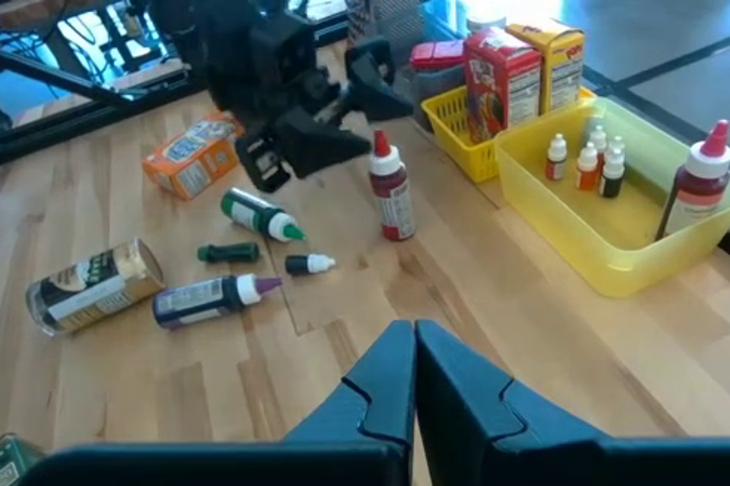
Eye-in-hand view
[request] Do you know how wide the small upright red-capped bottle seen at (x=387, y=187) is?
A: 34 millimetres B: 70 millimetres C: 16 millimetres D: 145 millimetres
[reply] A
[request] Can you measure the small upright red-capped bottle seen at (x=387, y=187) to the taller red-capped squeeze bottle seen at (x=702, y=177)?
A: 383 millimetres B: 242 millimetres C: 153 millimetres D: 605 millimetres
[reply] B
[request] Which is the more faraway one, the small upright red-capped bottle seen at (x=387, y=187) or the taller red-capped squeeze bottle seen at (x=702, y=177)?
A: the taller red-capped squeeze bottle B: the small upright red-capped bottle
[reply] B
